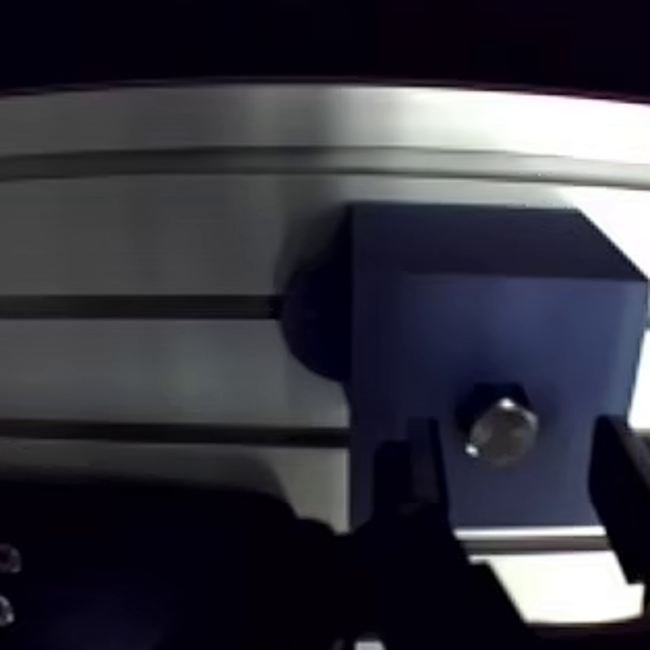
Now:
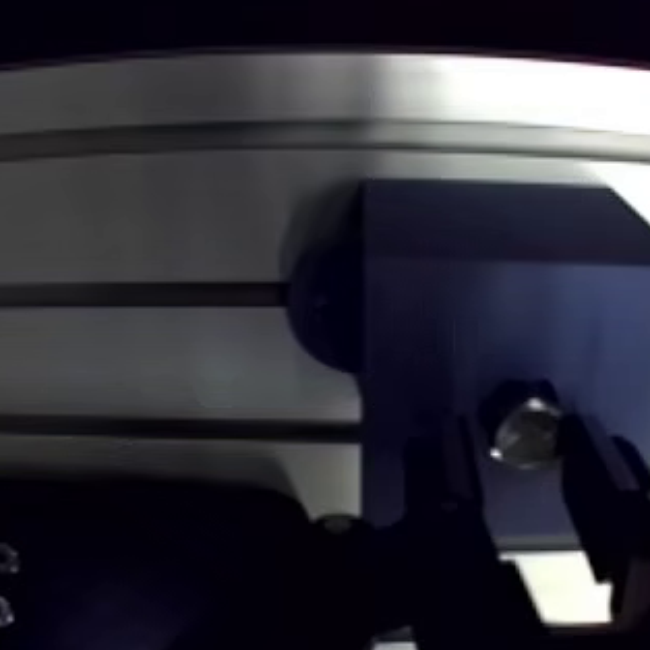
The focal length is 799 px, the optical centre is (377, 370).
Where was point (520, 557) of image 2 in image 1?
[495, 558]
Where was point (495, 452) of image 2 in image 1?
[471, 448]
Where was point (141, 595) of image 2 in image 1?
[137, 594]
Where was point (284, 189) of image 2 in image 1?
[277, 210]
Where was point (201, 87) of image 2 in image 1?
[202, 115]
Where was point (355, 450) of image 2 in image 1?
[342, 454]
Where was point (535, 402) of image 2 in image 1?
[506, 402]
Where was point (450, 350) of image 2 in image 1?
[428, 357]
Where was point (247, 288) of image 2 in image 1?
[242, 303]
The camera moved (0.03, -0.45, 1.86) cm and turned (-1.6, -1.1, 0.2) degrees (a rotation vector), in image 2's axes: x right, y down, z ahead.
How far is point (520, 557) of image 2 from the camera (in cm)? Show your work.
Same point in image 1: (495, 558)
Lens distortion: too large to triangulate
Depth ≈ 29.7 cm
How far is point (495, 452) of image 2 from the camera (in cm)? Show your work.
Same point in image 1: (471, 448)
Lens distortion: small
With the camera's turn undone = (471, 448) rotated by (1.6, 1.1, -0.2) degrees = (487, 425)
Shift in y = 425 - 452 = -27 px
Pixels from centre = 425 - 370 = 55 px
Depth = (focal length · move down - pixels from centre · move ahead) / shift = (799 · (-0.45) - 55 · 1.86) / (-27) = (-359.55 - 102.3) / (-27) = -461.85 / (-27) = 17.1 cm
